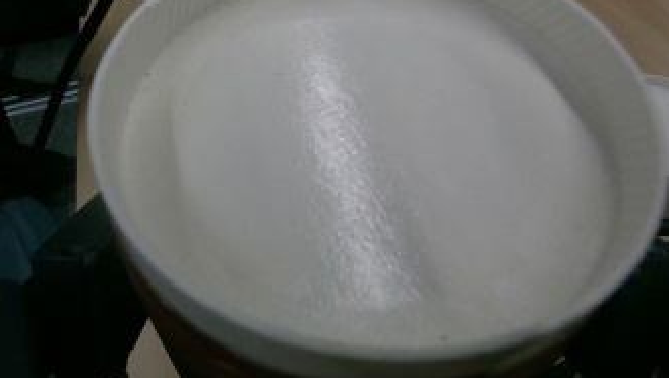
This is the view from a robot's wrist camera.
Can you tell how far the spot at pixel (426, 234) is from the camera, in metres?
~0.075 metres
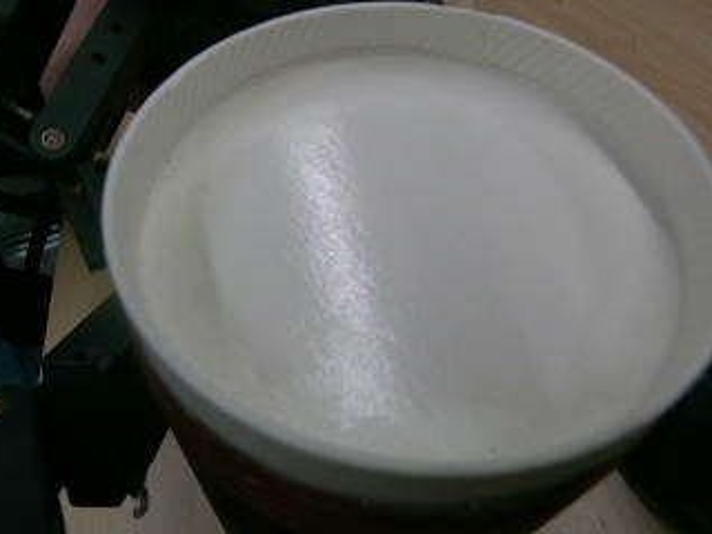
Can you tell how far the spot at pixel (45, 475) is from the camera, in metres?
~0.052 metres
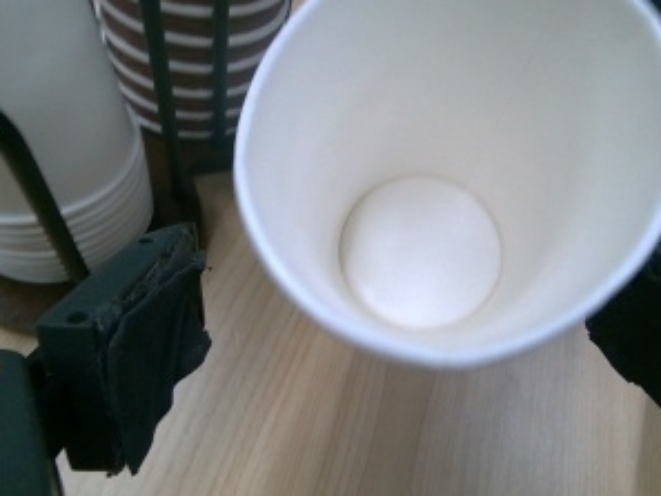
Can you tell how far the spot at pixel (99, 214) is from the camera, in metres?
~0.179 metres
